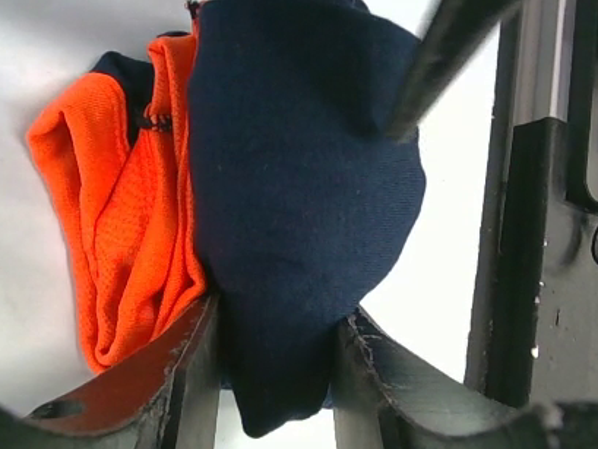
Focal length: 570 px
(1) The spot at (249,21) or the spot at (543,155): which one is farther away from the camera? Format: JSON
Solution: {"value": "spot at (543,155)"}
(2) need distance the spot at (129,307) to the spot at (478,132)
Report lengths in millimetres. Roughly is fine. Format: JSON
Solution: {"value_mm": 154}
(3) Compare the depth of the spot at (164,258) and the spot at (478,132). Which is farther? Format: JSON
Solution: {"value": "spot at (478,132)"}
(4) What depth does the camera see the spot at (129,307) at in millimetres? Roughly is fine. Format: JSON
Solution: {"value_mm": 136}
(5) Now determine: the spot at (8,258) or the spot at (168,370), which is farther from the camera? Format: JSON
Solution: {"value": "spot at (8,258)"}
